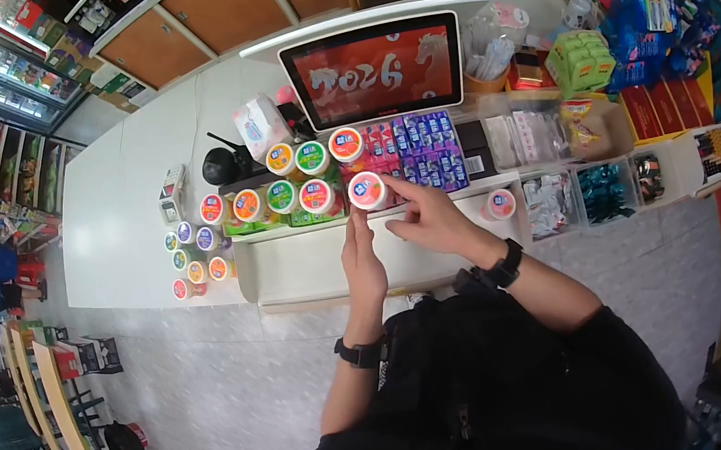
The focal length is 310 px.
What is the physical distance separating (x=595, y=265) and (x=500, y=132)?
1293mm

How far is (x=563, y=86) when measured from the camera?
47.2 centimetres

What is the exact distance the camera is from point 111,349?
187.3 centimetres

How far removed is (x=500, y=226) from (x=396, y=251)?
22.2 cm

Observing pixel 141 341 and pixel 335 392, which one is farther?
pixel 141 341

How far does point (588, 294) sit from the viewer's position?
309 mm

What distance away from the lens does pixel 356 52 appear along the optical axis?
0.609 meters

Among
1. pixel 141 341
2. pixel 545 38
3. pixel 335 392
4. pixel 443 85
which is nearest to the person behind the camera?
pixel 335 392

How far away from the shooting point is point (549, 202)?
2.070 ft

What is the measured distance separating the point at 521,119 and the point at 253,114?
22.06 inches

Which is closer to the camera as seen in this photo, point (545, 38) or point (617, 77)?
point (617, 77)

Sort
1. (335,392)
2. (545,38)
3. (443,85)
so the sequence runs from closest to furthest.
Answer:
1. (335,392)
2. (443,85)
3. (545,38)

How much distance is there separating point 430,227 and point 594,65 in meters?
0.483

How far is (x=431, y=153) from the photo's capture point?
1.751 ft

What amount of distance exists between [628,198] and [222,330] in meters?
1.994

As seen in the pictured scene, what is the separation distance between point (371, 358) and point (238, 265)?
1.407 ft

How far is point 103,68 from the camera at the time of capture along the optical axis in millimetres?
1288

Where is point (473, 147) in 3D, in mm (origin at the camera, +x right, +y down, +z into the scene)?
(210, -141, 528)

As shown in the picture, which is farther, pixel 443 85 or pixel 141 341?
pixel 141 341

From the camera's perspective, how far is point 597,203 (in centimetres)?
62.5

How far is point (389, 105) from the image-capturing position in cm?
47.0

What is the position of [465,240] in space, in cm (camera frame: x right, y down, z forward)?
(12.5, 1.9, 35.0)

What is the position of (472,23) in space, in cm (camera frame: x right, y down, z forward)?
(20.7, -35.8, 43.7)
